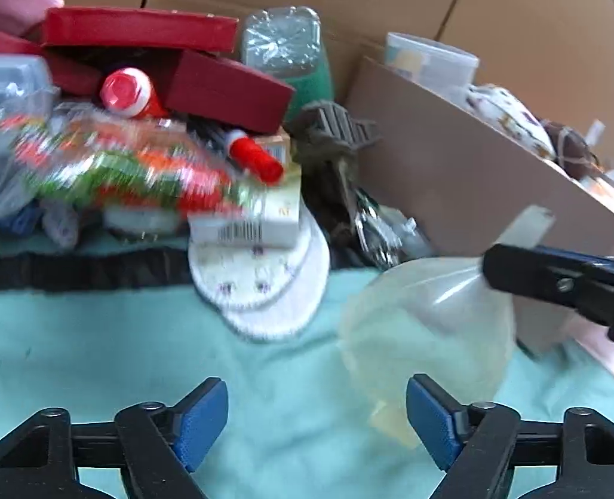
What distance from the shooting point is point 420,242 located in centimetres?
34.8

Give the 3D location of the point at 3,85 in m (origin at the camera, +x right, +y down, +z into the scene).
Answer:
(-0.130, -0.073, 0.150)

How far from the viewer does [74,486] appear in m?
0.060

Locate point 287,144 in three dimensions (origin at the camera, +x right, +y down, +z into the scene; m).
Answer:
(-0.013, -0.068, 0.284)

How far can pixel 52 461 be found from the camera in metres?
0.067

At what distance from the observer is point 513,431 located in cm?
8.4

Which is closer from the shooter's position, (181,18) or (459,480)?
(459,480)

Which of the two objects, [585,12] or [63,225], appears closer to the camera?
[63,225]

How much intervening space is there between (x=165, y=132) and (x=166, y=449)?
141mm

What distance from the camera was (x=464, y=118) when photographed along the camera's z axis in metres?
0.332

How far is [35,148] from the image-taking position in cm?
12.5

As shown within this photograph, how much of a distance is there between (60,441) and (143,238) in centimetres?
19.4

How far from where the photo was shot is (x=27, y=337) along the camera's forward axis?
0.562 feet

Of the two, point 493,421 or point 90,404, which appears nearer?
point 493,421

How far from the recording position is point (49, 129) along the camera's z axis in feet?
0.440

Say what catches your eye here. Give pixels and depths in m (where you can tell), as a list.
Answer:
- clear plastic bag (427,321)
- green cloth (62,362): 0.170 m

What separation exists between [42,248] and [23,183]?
121 mm

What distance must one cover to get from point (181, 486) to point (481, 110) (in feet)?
1.514
